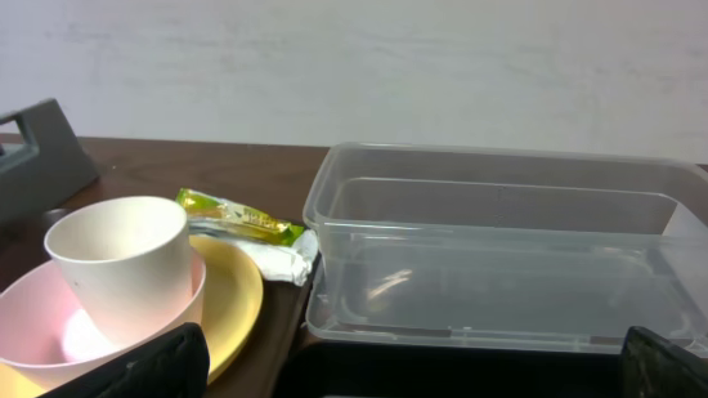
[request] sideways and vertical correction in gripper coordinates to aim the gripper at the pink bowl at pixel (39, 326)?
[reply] Left: 9.4 in / down: 4.3 in.
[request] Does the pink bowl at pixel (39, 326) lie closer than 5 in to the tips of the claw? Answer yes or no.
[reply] No.
